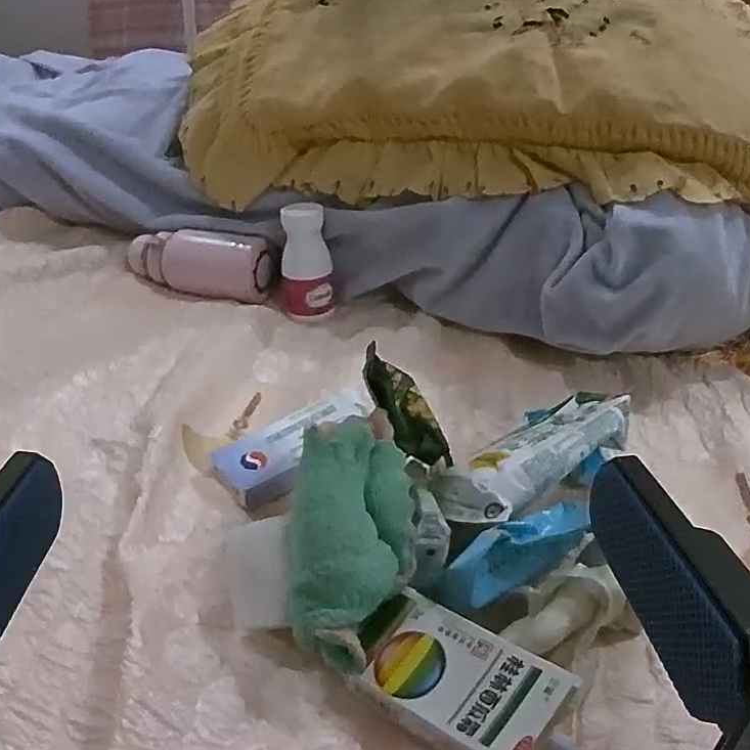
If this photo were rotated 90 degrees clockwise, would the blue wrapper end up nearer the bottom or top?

Bottom.

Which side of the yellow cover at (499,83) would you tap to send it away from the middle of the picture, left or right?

Left.

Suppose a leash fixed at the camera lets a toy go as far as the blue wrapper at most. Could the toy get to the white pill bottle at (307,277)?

No.

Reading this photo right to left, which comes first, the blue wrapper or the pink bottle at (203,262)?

The blue wrapper.

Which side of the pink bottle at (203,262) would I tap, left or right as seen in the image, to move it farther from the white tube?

Right.

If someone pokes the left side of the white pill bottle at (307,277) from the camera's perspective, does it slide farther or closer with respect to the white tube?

Closer.

